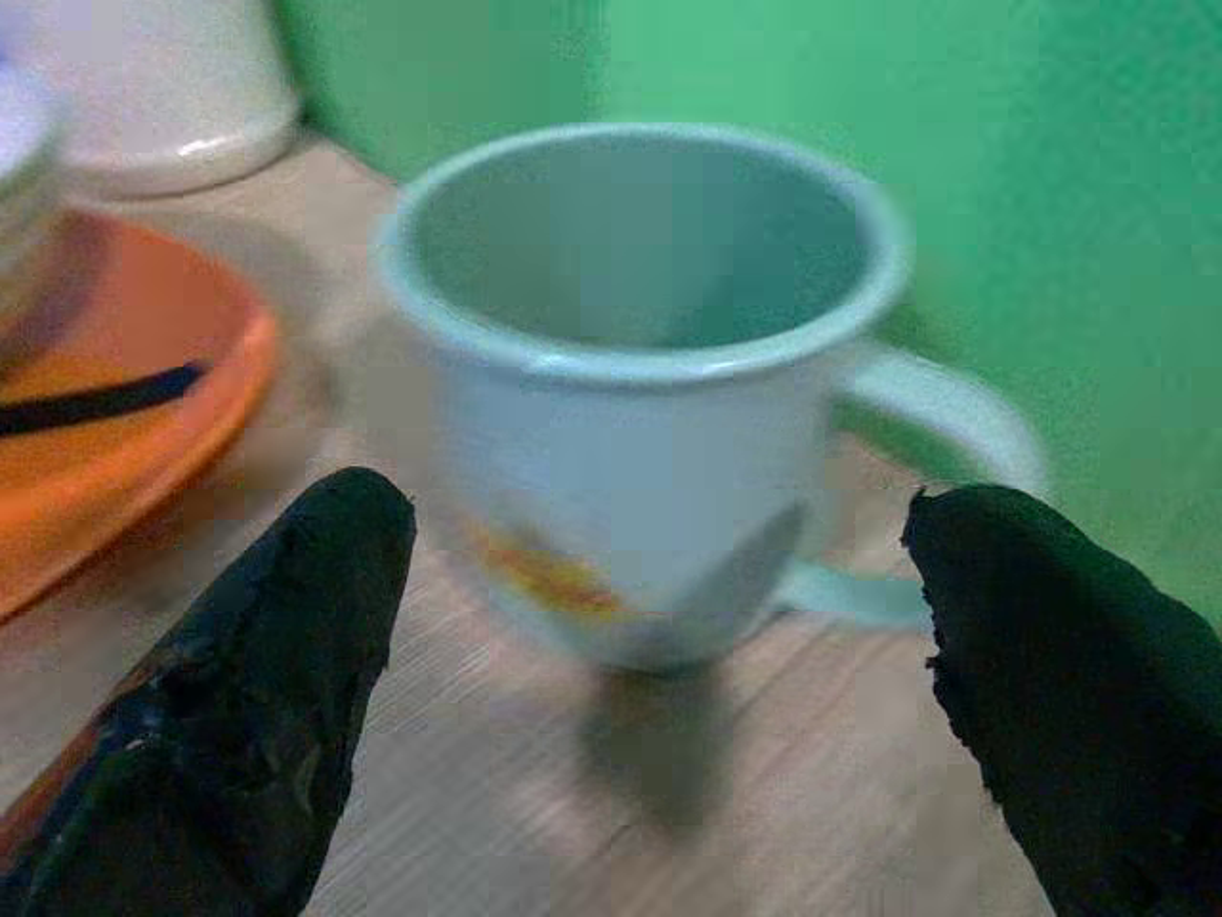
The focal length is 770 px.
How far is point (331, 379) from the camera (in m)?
0.218
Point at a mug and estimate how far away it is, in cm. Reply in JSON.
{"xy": [642, 383], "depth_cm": 10.7}
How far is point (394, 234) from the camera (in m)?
0.133
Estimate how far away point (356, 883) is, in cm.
12.8
